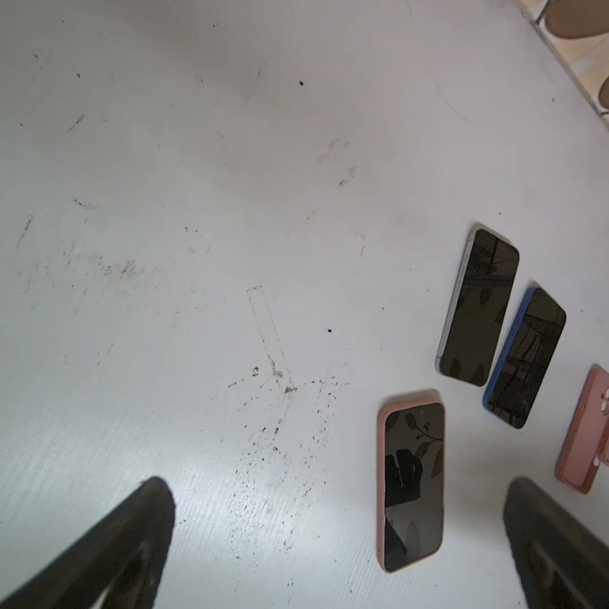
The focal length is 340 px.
* **gripper tip distance to the soft pink silicone case at <420, 398>:** 26cm
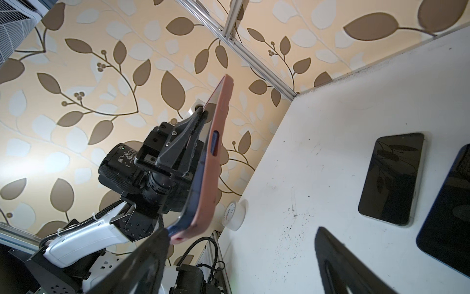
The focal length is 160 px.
* **gripper tip distance to the phone at <387, 202>:** 28cm
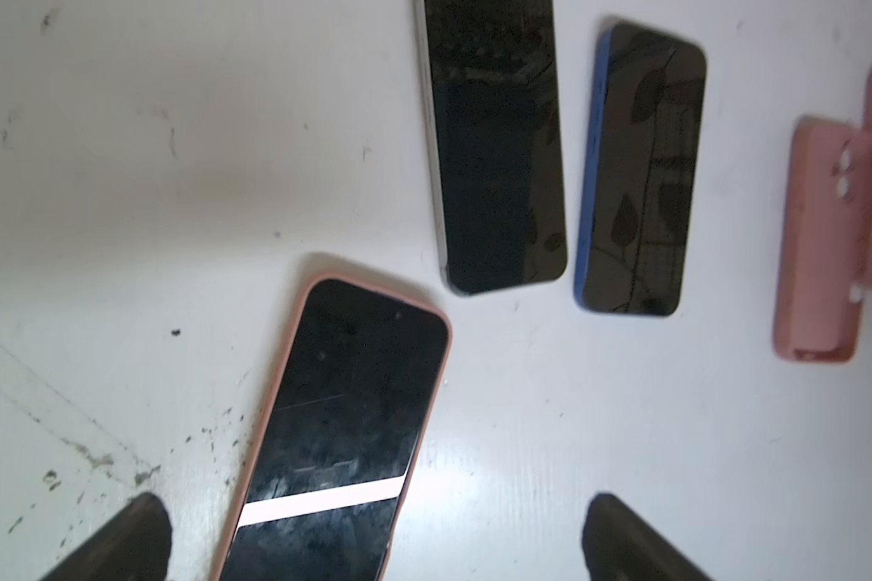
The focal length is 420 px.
* **gripper tip distance to the phone at <301, 560>:** 12cm
